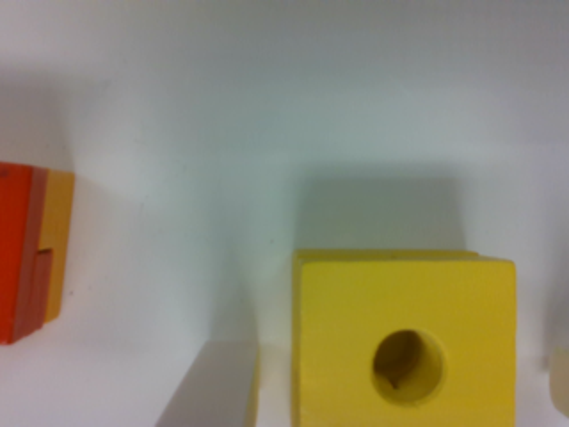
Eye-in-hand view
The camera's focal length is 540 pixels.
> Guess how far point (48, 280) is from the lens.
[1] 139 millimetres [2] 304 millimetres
[1]
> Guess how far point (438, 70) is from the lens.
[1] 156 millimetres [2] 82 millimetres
[1]
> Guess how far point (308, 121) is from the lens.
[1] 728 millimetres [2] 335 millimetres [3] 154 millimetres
[3]
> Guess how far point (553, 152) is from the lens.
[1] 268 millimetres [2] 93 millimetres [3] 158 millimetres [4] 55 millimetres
[3]
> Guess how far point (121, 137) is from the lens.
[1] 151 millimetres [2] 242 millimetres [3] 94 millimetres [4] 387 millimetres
[1]
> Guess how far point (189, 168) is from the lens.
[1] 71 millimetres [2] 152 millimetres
[2]
